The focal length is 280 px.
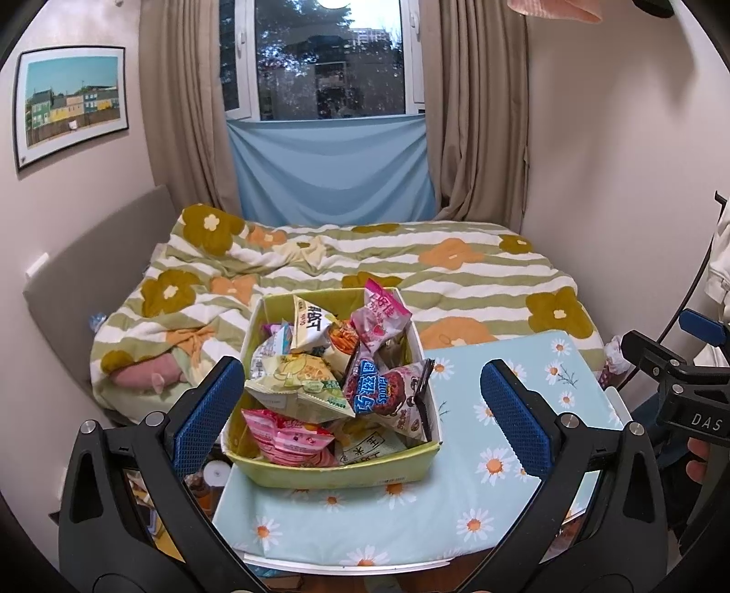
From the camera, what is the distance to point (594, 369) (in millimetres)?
642

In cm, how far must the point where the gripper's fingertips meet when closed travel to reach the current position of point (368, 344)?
28.8

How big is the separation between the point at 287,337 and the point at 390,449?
21.0 cm

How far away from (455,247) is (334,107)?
40.74 inches

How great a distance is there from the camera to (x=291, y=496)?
0.993 ft

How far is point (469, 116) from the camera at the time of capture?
1199mm

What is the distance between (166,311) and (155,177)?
98.3 cm

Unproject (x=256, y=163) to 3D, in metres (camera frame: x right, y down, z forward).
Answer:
(-0.638, -0.698, 1.490)

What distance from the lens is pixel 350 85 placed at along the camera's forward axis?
132.0 cm

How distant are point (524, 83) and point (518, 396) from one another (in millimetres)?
1742

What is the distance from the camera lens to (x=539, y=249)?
4.458 feet

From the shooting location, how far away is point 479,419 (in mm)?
395

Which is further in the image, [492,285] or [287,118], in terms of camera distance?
[287,118]

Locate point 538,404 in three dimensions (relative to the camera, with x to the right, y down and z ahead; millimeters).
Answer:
(58, 41, 73)

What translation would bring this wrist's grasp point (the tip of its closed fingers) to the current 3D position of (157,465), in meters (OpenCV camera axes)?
(-0.052, 0.012, -0.086)

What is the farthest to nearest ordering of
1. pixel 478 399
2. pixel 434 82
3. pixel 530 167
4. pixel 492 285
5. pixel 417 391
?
pixel 530 167 > pixel 434 82 > pixel 492 285 > pixel 478 399 > pixel 417 391

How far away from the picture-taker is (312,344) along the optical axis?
0.352 metres

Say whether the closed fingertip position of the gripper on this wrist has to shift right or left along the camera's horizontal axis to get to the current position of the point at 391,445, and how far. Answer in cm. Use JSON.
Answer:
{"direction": "right", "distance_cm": 3.8}

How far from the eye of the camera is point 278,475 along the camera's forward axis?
0.840ft

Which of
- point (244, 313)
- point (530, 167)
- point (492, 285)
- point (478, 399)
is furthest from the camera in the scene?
point (530, 167)

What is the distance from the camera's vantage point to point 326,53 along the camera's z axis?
119.3 centimetres

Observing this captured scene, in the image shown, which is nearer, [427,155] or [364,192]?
[427,155]

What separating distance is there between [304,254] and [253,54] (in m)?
1.250

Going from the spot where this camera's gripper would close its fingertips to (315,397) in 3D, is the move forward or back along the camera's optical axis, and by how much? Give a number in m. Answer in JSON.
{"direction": "forward", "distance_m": 0.142}

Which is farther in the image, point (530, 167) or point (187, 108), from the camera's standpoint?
point (530, 167)

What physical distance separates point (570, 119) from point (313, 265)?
4.610ft

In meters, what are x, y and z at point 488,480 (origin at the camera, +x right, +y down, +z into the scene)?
(0.182, 0.293, 0.302)
